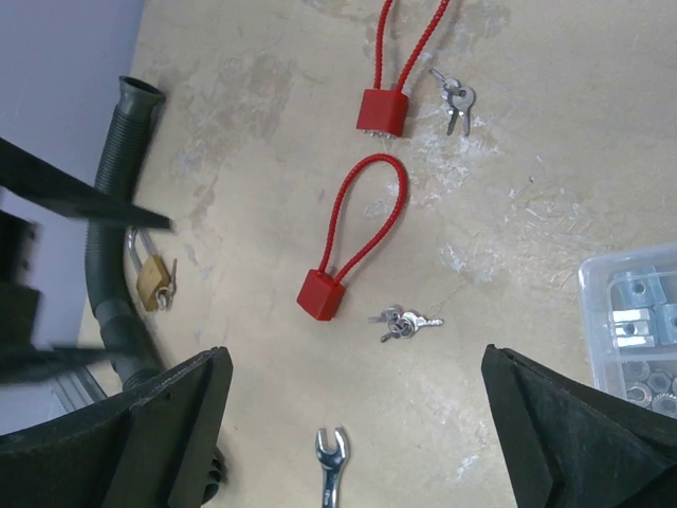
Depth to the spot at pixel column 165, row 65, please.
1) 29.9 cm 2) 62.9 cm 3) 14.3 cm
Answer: 2
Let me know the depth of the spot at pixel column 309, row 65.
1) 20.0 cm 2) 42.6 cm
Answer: 2
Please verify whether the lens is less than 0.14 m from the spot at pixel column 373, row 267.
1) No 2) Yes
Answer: 1
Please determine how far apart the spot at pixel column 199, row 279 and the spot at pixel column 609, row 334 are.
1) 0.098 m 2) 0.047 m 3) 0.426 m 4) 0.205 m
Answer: 3
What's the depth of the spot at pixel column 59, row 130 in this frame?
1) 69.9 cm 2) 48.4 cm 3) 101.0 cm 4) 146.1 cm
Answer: 1
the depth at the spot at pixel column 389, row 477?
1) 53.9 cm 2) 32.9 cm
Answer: 2
